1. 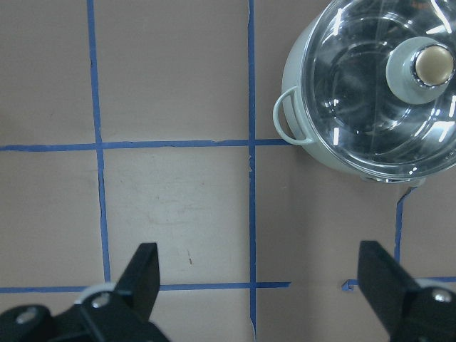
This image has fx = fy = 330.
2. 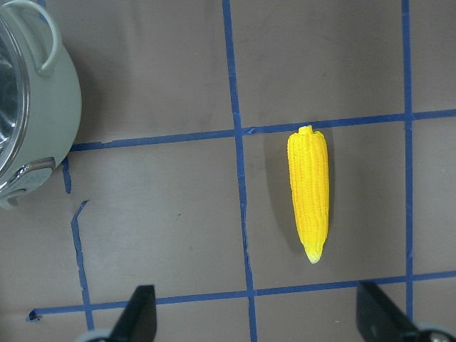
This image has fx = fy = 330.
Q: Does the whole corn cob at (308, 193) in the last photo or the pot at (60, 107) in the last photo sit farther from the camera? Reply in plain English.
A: The whole corn cob is the farther one.
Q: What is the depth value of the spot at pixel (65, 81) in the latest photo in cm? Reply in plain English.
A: Estimated at 36.9 cm.
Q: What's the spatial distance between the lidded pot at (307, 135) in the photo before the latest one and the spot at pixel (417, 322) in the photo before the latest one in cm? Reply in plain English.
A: roughly 33.6 cm
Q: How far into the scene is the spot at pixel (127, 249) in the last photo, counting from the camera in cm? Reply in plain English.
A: It's 48.3 cm away.
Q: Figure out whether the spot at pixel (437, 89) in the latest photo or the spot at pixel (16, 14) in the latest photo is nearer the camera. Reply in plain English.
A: the spot at pixel (16, 14) in the latest photo
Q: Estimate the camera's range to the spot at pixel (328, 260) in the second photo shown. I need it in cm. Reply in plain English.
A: Its depth is about 48.7 cm.
